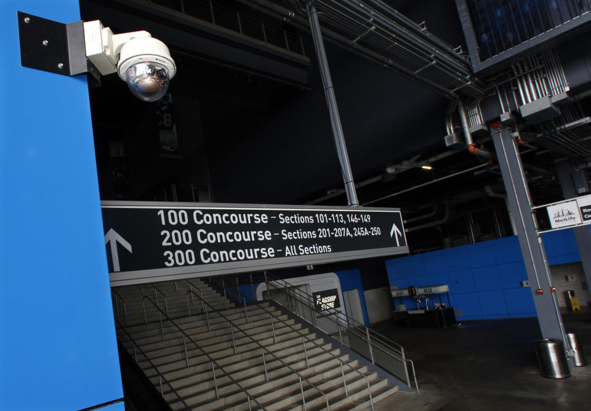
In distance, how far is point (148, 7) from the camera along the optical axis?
7707mm

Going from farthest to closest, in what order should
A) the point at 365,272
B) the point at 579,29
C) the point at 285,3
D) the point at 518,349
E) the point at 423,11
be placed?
the point at 365,272
the point at 518,349
the point at 423,11
the point at 579,29
the point at 285,3

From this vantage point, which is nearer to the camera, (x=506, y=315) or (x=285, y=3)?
(x=285, y=3)

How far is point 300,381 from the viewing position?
305 inches

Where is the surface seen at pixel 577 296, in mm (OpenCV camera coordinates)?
(11792, 3802, 16500)

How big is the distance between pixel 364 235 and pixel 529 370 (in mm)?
7650

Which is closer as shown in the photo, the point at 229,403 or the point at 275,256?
the point at 275,256

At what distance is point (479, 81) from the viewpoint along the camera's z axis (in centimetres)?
780

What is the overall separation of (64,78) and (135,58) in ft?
1.05

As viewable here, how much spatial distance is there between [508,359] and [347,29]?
29.3ft

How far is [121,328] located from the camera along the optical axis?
8.57 metres

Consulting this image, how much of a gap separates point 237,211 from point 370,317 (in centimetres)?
1892

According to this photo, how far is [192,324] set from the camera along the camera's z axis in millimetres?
10086

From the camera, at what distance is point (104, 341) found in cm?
148

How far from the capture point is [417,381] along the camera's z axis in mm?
9359

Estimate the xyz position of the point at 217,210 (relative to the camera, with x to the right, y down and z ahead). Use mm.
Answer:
(-500, 29, 2512)

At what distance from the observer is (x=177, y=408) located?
7.01 m

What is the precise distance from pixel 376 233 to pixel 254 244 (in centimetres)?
146

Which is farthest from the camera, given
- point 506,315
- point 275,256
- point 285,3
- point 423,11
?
point 506,315

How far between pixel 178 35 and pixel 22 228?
317 inches

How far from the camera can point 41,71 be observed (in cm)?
160

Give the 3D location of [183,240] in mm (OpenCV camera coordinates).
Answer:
(-652, 202, 2287)

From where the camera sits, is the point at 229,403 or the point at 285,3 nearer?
the point at 285,3
